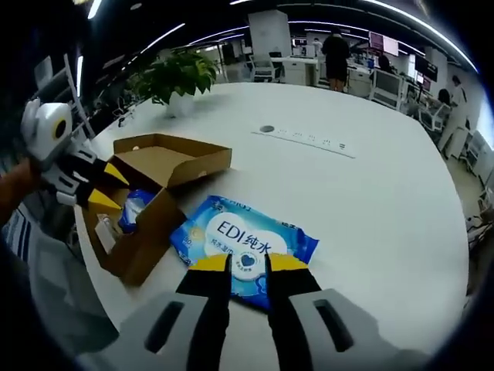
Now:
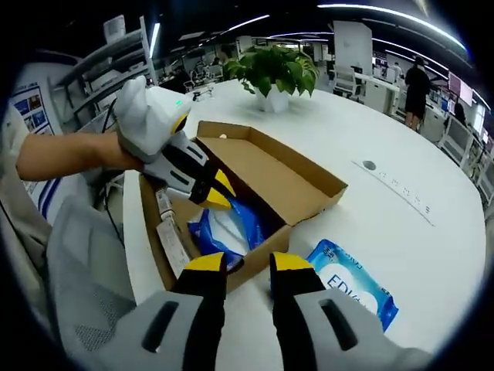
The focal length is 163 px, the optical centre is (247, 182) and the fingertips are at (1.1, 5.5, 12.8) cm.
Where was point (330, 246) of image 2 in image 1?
[216, 200]
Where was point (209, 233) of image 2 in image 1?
[125, 219]
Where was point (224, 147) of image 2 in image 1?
[134, 155]
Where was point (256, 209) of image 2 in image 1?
[152, 189]
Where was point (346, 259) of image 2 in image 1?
[232, 206]
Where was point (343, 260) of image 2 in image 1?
[230, 207]
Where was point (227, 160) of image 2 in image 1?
[132, 163]
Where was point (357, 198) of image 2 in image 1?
[254, 157]
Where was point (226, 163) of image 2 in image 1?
[131, 164]
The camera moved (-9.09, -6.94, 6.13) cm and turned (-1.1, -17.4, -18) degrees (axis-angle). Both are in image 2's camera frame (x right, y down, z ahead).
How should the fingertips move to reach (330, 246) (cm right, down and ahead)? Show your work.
Same point in image 1: (216, 200)
Lens distortion: too large to triangulate
Estimated depth: about 18.7 cm
Right of the camera: about 11.2 cm
Down from the camera: about 8.7 cm
Offset = (right, down, depth) - fingertips = (11.2, 8.7, 18.7) - (1.1, 5.5, 12.8) = (10.1, 3.2, 5.9) cm
Between the fingers? no
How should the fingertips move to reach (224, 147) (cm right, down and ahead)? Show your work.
Same point in image 1: (134, 155)
Lens distortion: too large to triangulate
Estimated depth: about 34.1 cm
Right of the camera: about -5.0 cm
Down from the camera: about -7.6 cm
Offset = (right, down, depth) - fingertips = (-5.0, -7.6, 34.1) - (1.1, 5.5, 12.8) = (-6.1, -13.1, 21.3) cm
Between the fingers? no
